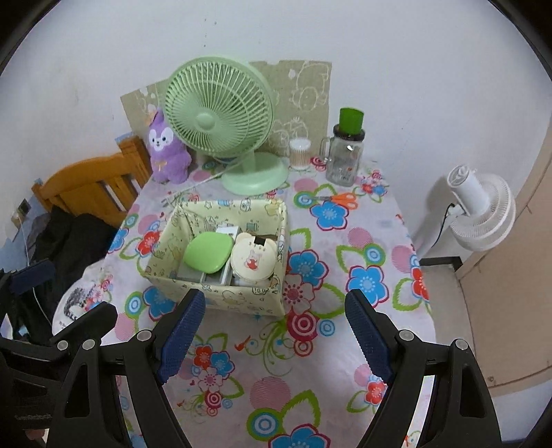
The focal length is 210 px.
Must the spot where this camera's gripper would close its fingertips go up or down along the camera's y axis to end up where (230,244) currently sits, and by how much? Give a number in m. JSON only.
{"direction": "up", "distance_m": 0.023}

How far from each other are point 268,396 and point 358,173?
0.54 metres

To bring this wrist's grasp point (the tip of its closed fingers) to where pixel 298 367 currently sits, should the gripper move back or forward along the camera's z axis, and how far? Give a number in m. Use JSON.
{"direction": "forward", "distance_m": 0.135}

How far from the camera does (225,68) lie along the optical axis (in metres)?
0.24

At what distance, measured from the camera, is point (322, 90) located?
43.0 centimetres

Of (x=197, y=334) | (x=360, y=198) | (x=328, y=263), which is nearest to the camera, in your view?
(x=197, y=334)

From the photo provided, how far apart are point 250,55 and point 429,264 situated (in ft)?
4.65

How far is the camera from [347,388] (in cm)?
23.6

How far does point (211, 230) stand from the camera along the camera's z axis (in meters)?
0.39

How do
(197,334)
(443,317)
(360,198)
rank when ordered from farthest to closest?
(443,317) → (360,198) → (197,334)

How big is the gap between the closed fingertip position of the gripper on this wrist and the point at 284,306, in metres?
0.21

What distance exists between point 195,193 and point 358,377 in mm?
530

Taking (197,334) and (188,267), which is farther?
(188,267)

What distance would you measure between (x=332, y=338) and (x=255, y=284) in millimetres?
145

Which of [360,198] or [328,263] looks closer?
[328,263]

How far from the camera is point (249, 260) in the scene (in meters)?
0.32

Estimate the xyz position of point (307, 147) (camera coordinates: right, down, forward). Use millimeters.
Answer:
(81, -219, 489)

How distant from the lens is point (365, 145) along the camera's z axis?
544 millimetres

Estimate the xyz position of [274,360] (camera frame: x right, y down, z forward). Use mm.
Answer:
(1, 183, 273)

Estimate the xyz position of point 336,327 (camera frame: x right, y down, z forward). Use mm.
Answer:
(95, 141, 297)

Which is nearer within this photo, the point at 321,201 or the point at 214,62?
the point at 214,62

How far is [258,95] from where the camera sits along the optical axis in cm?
27.8

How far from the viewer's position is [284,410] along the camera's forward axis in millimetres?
224

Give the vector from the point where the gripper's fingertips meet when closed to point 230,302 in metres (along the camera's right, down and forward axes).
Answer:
(-0.060, 0.051, 0.140)

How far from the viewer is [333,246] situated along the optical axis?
0.39 metres

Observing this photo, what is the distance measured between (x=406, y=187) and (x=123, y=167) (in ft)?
3.27

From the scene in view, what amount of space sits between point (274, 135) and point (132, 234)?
0.46 meters
